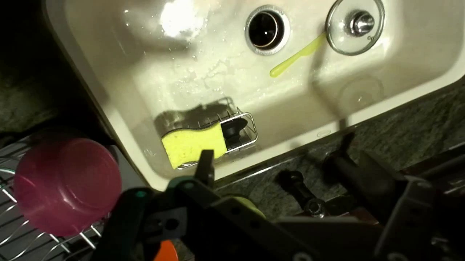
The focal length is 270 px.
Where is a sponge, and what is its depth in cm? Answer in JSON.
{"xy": [184, 141], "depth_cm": 51.1}
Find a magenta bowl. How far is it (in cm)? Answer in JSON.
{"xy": [67, 186], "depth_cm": 28.0}
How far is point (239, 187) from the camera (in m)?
0.52
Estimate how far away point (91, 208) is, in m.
0.30
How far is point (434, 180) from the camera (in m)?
0.55
